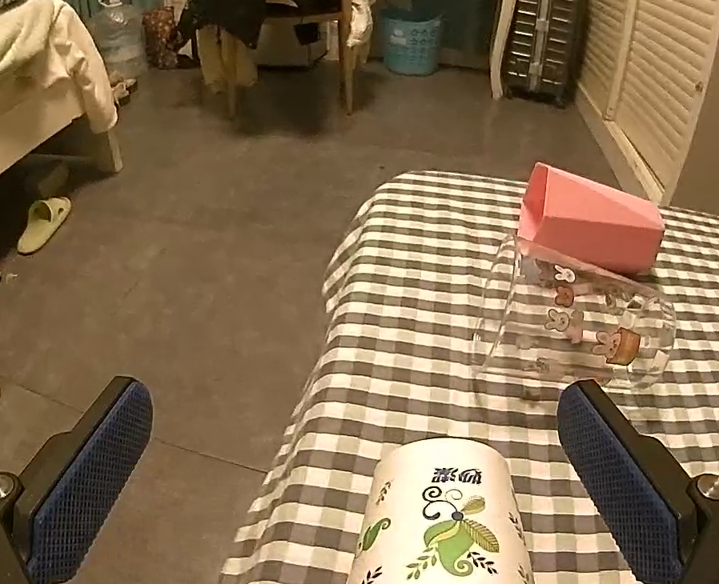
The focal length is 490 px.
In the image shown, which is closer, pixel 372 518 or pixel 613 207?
pixel 372 518

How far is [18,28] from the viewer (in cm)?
82.6

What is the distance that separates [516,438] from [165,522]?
2.105 ft

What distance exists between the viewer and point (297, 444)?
23.6 centimetres

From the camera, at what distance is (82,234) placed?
3.923 ft

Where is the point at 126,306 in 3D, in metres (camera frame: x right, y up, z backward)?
(-0.514, -0.040, -1.005)

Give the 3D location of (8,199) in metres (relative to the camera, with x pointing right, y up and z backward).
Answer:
(-1.158, 0.274, -1.303)

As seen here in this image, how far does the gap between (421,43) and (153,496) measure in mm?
2212

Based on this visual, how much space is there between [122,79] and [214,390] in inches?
70.18

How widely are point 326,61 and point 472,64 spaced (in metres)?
0.762

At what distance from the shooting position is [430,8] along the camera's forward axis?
2185mm

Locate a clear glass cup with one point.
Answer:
(572, 327)

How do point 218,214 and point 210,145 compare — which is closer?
point 218,214

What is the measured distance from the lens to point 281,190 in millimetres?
1390

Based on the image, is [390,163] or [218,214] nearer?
[218,214]

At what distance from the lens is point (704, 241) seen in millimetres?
359

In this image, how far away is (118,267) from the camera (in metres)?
1.099

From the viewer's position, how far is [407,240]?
34.5cm

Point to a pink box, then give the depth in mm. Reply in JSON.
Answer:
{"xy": [588, 219], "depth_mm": 290}
